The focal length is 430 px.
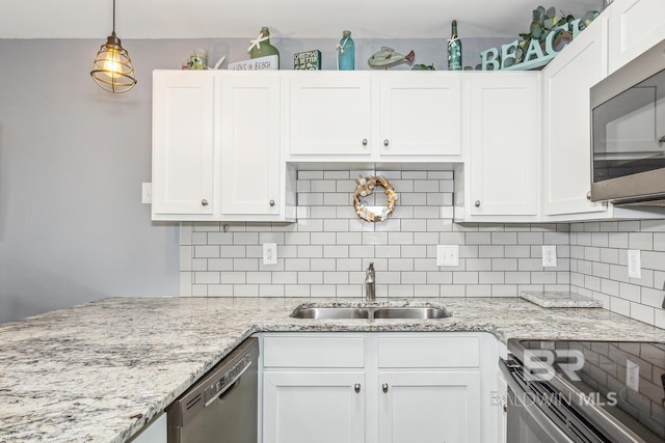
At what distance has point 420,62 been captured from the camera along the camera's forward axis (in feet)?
8.18

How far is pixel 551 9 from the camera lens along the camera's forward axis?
204cm

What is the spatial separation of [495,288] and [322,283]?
98 centimetres

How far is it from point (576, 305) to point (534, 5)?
4.90 feet

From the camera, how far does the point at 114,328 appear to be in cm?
171

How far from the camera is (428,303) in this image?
2330mm

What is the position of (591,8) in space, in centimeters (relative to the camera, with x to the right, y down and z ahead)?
(131, -108, 218)

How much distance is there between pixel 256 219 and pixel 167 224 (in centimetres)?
65

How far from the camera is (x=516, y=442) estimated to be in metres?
1.44

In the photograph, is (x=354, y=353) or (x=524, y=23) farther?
(x=524, y=23)

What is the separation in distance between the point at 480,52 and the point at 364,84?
0.82 metres

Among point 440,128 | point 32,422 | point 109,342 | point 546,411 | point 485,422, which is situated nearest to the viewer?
point 32,422

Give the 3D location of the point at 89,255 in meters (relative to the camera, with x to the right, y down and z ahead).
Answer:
(-1.41, 0.20, 2.51)

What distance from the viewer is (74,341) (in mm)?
1490

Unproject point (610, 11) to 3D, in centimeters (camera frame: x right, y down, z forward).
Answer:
(100, -75, 155)

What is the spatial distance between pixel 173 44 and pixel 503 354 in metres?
2.40

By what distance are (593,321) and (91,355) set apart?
1905 millimetres

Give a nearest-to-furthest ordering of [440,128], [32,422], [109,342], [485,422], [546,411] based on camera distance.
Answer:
[32,422]
[546,411]
[109,342]
[485,422]
[440,128]

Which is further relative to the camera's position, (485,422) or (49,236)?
(49,236)

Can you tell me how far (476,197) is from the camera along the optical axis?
7.14 ft

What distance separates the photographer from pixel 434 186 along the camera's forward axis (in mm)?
2467

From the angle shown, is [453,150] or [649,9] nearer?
[649,9]

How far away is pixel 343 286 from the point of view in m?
2.48
